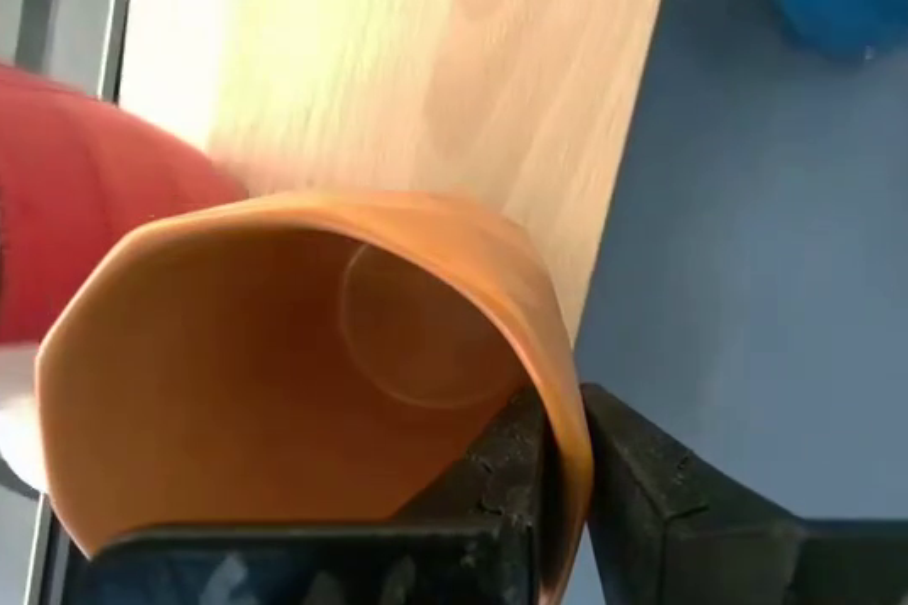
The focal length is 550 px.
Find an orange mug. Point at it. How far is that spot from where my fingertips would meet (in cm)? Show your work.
Where the fingertips would meet: at (562, 406), depth ≈ 11.0 cm
Orange mug: at (297, 339), depth ≈ 14.4 cm
Ahead = object depth − fingertip depth = 14.4 − 11.0 = 3.4 cm
Right of the fingertips ≈ -6.6 cm
Down from the fingertips ≈ -1.1 cm
Straight-line distance = √(ahead² + right² + down²) = √(3.4² + (-6.6)² + (-1.1)²) = 7.5 cm
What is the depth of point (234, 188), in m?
0.19
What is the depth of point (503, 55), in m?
0.19
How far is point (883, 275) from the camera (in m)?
0.20
